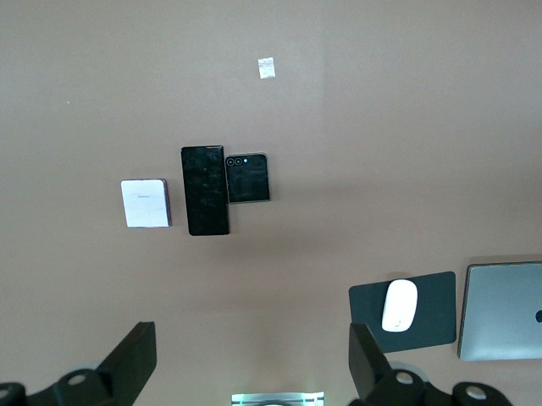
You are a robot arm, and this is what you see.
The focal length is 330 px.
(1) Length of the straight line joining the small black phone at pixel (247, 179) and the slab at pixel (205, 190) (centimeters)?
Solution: 7.6 cm.
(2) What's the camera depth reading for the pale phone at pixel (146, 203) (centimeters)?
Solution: 56.4 cm.
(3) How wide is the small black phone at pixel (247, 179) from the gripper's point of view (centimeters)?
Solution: 7.1 cm.
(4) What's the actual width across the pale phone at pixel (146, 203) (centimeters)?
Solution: 8.0 cm.
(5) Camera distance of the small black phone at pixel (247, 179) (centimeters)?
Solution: 56.6 cm.
